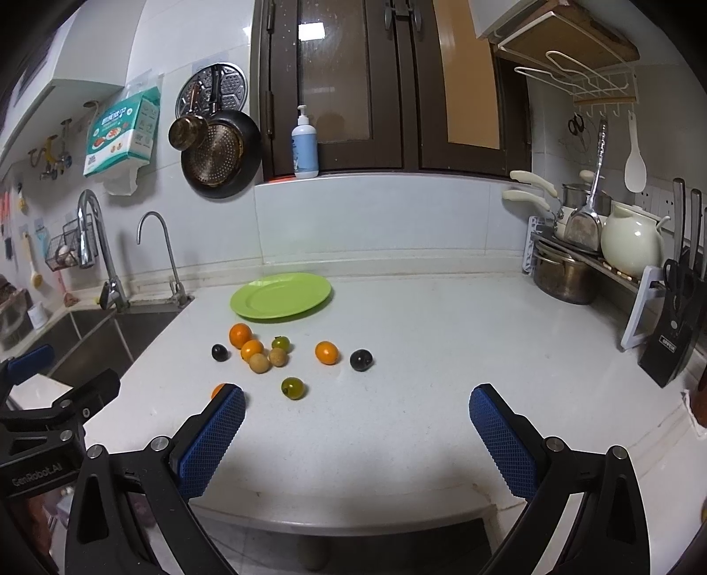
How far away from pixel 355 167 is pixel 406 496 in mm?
682

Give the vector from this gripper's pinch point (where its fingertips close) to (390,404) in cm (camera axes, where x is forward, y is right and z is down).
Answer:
(18.0, 3.8, 8.3)

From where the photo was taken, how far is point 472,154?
61.1cm

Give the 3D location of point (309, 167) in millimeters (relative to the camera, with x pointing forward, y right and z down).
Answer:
(581, -112, -324)

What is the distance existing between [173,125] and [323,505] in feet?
2.402

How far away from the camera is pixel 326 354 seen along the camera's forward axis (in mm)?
370

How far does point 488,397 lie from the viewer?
91 mm

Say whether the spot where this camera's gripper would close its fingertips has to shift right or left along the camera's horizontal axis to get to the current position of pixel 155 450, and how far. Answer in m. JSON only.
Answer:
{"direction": "left", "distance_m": 0.063}

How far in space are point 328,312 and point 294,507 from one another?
37.3 centimetres

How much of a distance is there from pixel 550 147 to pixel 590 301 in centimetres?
42.9

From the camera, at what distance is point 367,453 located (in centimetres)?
24.7

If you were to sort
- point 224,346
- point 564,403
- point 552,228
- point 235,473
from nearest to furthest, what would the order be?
point 235,473 < point 564,403 < point 224,346 < point 552,228

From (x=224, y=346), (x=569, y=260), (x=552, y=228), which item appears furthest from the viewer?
(x=552, y=228)

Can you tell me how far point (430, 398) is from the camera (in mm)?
312

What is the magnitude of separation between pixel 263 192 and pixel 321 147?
189mm

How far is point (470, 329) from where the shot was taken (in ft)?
1.466

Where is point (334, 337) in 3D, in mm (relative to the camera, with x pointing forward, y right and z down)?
(444, -38, 55)

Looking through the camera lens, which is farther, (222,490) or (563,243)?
(563,243)

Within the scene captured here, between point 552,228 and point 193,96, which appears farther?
point 552,228

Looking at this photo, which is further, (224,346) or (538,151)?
(538,151)

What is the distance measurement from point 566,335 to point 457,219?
382mm

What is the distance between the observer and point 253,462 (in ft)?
0.766

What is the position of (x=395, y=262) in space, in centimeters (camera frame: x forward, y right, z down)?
(66.7, 9.5, -10.2)

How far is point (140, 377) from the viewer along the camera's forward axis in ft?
1.099

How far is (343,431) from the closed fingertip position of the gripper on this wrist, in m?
0.177

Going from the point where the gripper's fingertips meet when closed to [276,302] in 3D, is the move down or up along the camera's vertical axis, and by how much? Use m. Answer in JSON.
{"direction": "up", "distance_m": 0.040}

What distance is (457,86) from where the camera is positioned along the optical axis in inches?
20.74
